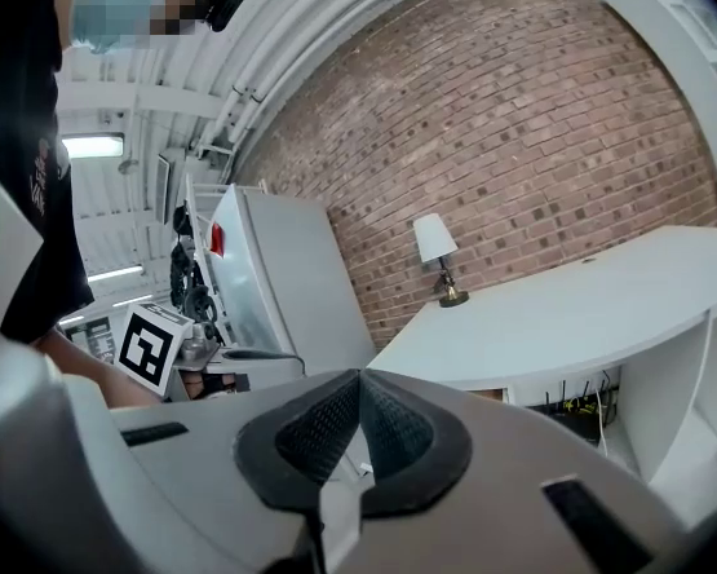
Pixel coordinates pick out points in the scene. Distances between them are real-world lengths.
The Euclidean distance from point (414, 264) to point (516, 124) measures 83.1 cm.
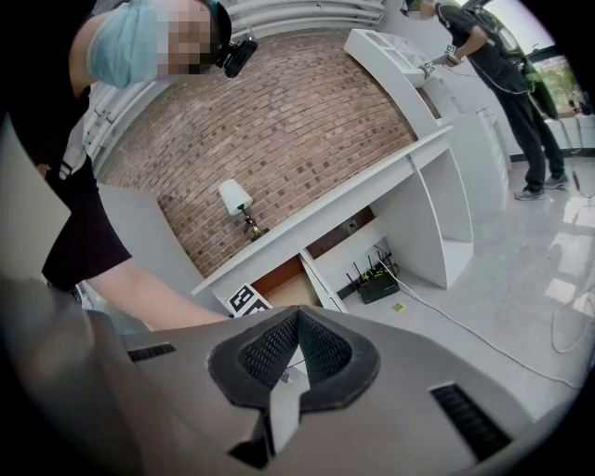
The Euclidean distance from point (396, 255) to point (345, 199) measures 80.0 cm.
